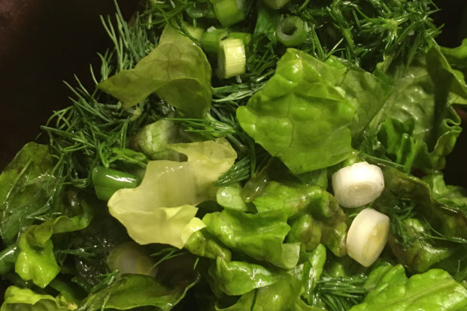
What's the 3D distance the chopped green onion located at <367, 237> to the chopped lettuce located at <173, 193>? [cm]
4.9 cm.

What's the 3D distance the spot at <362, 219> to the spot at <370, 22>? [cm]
5.1 cm.

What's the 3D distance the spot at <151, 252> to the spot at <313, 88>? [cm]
5.7 cm.

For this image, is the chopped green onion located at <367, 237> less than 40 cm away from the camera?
Yes.

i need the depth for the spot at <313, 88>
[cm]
21.2 cm.

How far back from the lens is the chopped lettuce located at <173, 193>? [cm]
20.9 cm.

